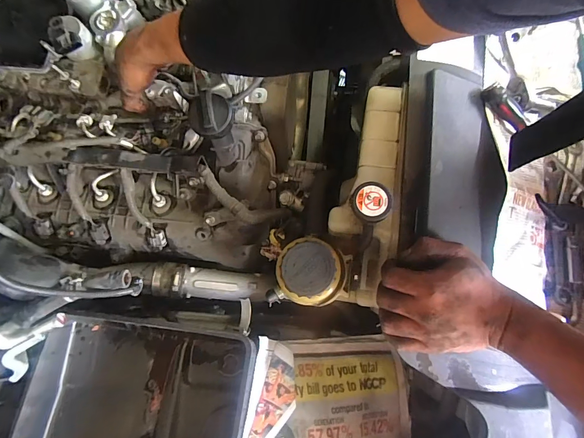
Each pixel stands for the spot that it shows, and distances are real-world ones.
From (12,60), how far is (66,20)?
0.161 metres

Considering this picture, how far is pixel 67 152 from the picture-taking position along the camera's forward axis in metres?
0.533

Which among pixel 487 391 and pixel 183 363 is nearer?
pixel 487 391

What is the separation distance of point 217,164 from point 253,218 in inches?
3.79

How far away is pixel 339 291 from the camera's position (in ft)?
1.606

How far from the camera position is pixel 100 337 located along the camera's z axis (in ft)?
1.915

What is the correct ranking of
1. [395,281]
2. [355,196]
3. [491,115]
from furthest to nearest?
[491,115], [355,196], [395,281]

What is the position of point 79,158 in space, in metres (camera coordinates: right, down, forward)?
(-0.316, -0.091, 0.537)

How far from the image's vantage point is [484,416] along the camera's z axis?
1.305 feet

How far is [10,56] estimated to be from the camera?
61.3cm

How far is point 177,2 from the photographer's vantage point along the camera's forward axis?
0.629 meters

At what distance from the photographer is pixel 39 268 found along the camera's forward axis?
499 mm

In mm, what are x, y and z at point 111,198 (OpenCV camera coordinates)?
(-296, -35, 595)

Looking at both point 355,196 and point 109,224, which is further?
point 109,224

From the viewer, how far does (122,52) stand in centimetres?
47.8

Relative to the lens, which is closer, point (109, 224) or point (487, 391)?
point (487, 391)

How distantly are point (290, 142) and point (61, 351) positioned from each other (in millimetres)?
528

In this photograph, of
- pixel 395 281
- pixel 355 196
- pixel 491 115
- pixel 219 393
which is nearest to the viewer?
pixel 395 281

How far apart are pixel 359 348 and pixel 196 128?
46.2 centimetres

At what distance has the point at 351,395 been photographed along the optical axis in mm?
580

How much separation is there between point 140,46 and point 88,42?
19.2 centimetres

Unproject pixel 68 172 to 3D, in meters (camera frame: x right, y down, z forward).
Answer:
(-0.337, -0.071, 0.547)

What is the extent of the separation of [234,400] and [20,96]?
0.618 m
